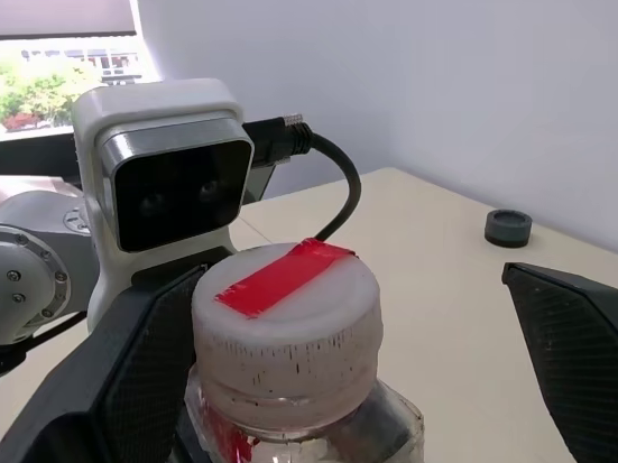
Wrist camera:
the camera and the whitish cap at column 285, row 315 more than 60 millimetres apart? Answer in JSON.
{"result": true}
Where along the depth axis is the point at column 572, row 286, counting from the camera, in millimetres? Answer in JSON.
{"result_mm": 78}
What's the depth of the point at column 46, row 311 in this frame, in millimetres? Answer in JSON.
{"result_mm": 224}
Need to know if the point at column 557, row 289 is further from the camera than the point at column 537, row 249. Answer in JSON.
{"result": false}
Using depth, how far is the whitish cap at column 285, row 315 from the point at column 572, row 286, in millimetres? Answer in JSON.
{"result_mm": 52}
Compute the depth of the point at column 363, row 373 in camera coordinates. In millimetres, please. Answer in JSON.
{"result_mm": 87}
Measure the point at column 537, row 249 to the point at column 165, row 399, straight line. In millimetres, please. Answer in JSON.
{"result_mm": 664}
